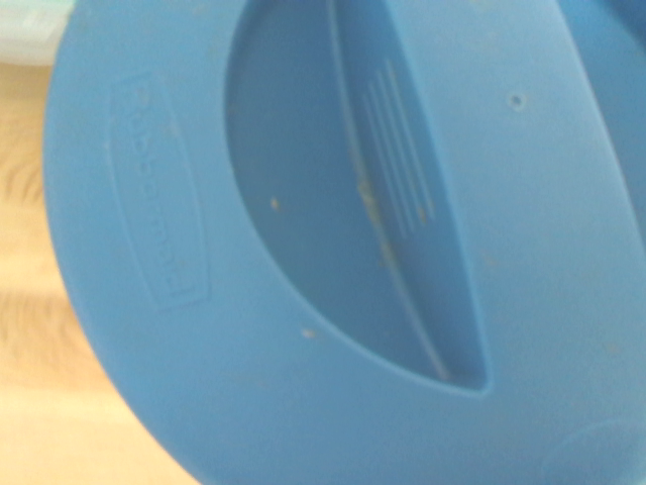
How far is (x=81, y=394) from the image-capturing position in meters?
0.341

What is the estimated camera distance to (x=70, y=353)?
34.4 cm

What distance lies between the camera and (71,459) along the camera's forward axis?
0.334 m

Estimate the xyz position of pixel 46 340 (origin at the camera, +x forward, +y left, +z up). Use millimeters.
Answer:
(343, 153, -53)

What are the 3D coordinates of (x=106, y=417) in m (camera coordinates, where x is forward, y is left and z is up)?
(0.342, 0.120, -0.096)

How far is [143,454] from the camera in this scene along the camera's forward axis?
341 millimetres

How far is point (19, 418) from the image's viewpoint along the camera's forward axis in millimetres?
333

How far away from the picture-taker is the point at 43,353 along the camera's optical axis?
0.342m

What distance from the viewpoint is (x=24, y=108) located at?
0.364 metres

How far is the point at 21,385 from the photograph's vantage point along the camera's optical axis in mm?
336

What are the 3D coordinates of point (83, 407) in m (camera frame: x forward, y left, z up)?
(0.340, 0.132, -0.090)

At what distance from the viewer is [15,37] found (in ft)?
1.163
